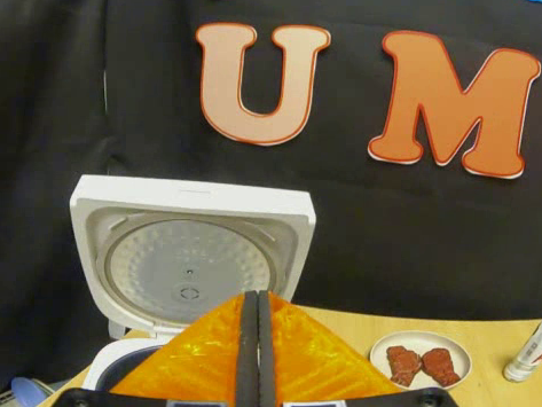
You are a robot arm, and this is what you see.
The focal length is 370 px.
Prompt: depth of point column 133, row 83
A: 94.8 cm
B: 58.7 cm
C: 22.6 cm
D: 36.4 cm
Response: A: 94.8 cm

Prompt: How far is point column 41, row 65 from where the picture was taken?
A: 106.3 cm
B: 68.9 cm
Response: B: 68.9 cm

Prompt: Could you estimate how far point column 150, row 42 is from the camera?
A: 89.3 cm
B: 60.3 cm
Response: A: 89.3 cm

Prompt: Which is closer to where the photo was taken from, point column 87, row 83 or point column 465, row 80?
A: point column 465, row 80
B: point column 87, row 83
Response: A: point column 465, row 80

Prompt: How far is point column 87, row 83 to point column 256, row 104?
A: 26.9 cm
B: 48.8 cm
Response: B: 48.8 cm

